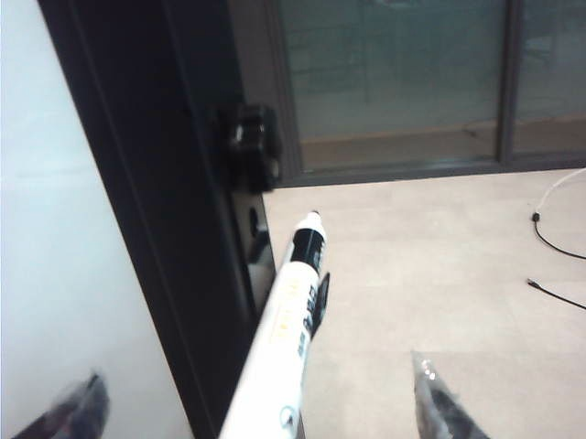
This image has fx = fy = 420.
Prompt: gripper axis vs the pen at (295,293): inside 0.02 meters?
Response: Yes

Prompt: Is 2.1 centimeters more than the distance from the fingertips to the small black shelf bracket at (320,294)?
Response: No

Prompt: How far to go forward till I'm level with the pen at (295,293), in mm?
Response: Approx. 31 millimeters.

